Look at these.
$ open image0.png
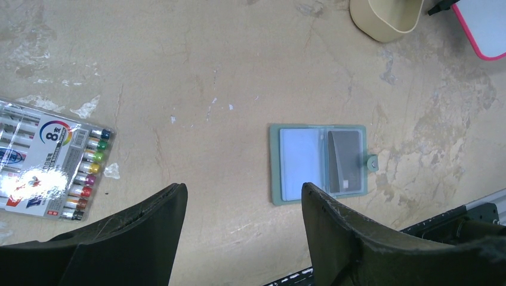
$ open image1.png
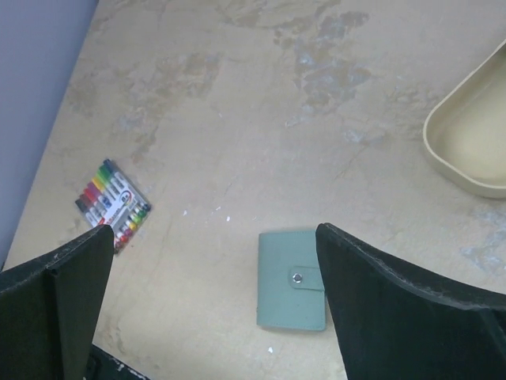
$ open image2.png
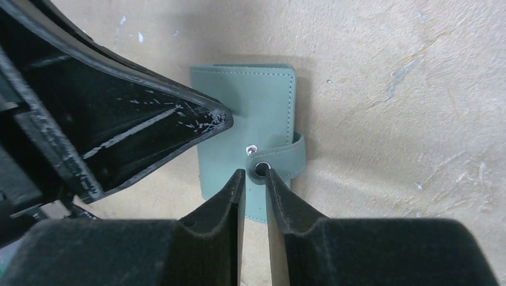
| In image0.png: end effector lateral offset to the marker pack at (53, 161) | left by 7.3 in |
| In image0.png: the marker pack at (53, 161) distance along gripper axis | 2.8 in |
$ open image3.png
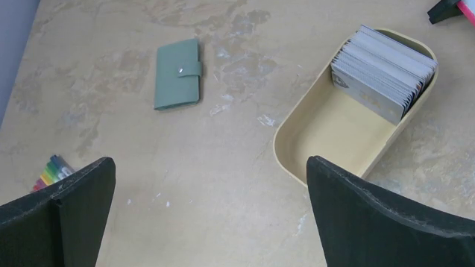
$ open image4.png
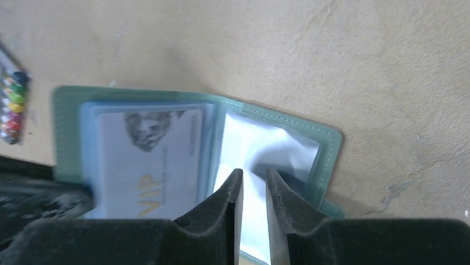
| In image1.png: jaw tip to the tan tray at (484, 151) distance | 12.5 in |
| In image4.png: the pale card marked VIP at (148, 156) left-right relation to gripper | left |
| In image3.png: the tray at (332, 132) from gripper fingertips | 10.7 in |
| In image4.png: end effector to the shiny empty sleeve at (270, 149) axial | 0.5 in |
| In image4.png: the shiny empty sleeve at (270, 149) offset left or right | right by 0.4 in |
